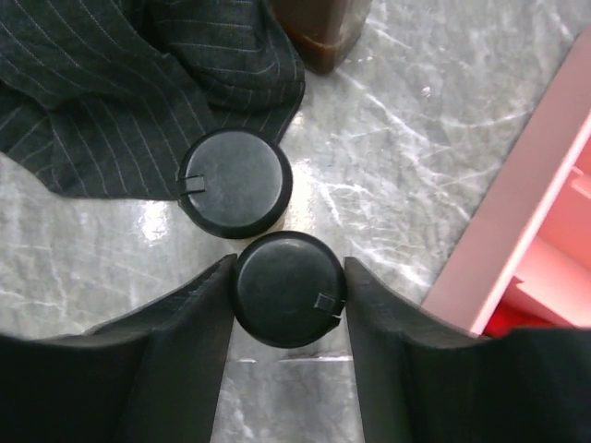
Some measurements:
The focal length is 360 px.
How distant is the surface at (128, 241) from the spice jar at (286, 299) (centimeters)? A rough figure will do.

The spice jar at (286, 299) and the surface at (128, 241) are 14 centimetres apart.

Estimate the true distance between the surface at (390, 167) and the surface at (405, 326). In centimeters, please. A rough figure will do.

The estimated distance from the surface at (405, 326) to the surface at (390, 167) is 18 centimetres.

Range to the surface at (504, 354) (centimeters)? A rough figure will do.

Seen from the camera, the surface at (504, 354) lies at a depth of 3 centimetres.

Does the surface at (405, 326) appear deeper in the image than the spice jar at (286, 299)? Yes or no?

No.

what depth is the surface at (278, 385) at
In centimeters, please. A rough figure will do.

The distance between the lens and the surface at (278, 385) is 22 centimetres.

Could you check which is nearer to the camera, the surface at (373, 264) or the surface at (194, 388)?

Between the surface at (373, 264) and the surface at (194, 388), the one more in the foreground is the surface at (194, 388).

